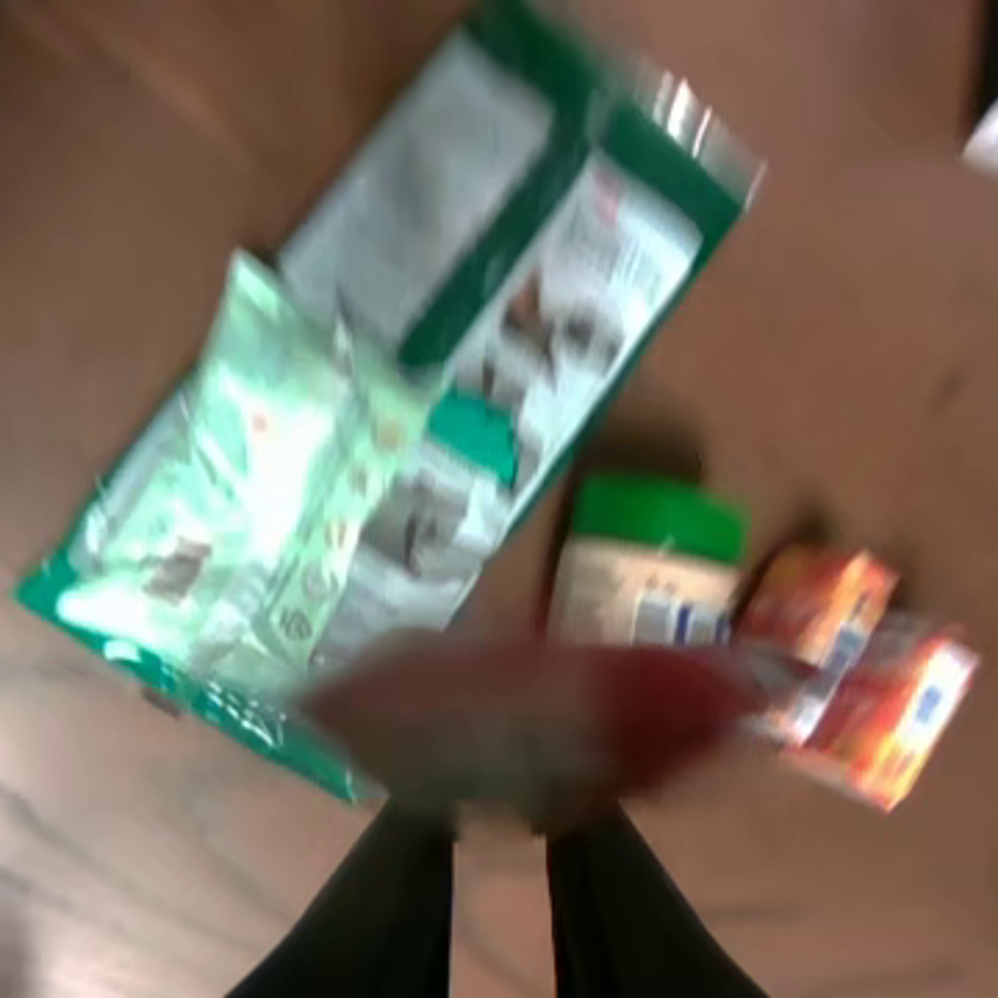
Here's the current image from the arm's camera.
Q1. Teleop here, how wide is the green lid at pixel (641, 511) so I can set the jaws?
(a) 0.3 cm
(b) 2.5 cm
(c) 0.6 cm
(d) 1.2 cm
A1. b

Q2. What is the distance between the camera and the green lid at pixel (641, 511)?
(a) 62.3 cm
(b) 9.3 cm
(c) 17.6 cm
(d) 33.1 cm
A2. d

